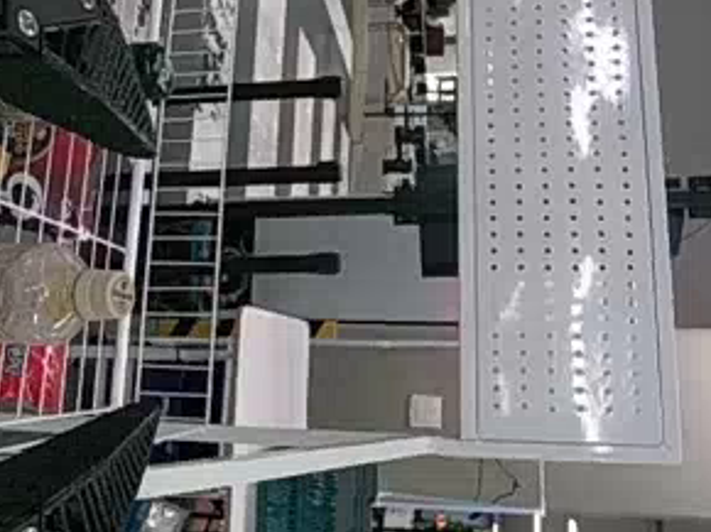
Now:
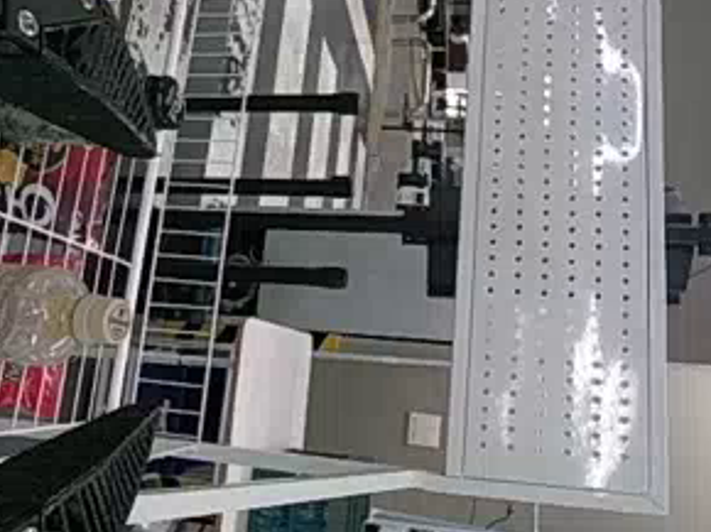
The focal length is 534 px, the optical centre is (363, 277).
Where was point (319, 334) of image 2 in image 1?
[316, 322]
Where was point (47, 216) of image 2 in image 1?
[36, 206]
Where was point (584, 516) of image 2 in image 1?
[589, 482]
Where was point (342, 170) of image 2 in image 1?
[327, 155]
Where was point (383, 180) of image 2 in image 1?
[368, 167]
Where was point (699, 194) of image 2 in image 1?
[690, 159]
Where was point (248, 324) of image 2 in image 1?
[245, 313]
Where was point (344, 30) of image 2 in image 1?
[320, 19]
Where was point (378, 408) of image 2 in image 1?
[378, 392]
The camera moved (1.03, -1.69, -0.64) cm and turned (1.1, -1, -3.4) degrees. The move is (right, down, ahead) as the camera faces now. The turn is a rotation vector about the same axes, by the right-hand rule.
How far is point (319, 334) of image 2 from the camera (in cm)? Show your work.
Same point in image 1: (316, 322)
Lens distortion: small
With the camera's turn undone = (316, 322) rotated by (-1.1, 1, 3.4) degrees = (322, 330)
Parallax in y = 330 - 334 = -4 px, too small to triangulate
Depth ≈ 230.5 cm
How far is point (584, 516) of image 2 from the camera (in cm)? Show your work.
Same point in image 1: (589, 482)
Lens distortion: small
With the camera's turn undone = (589, 482) rotated by (-1.1, 1, 3.4) degrees = (589, 509)
Parallax in y = 509 - 516 = -7 px, too small to triangulate
Depth ≈ 196.2 cm
